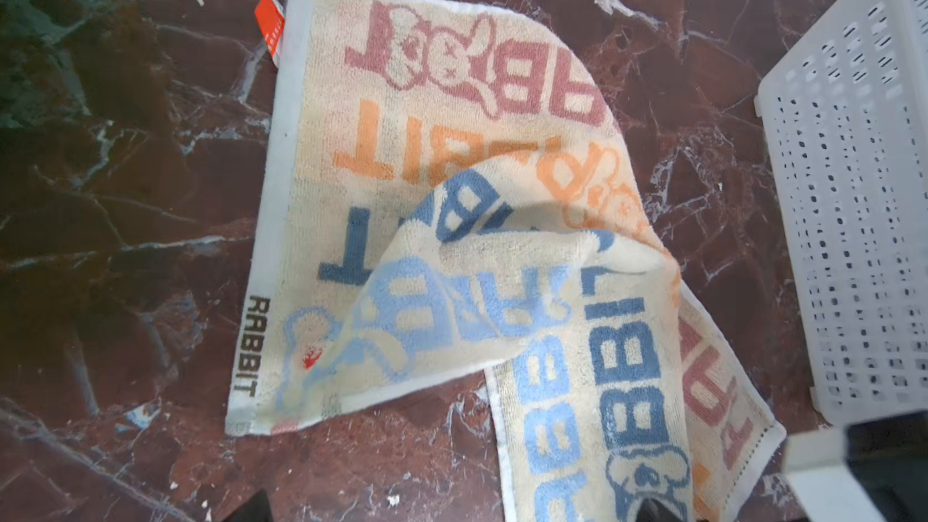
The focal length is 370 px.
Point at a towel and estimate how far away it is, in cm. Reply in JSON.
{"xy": [458, 246], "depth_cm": 21.6}
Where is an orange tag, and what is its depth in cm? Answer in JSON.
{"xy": [270, 10], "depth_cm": 21.0}
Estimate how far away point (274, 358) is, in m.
0.19
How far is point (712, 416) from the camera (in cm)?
27.2
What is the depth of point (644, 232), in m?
0.27
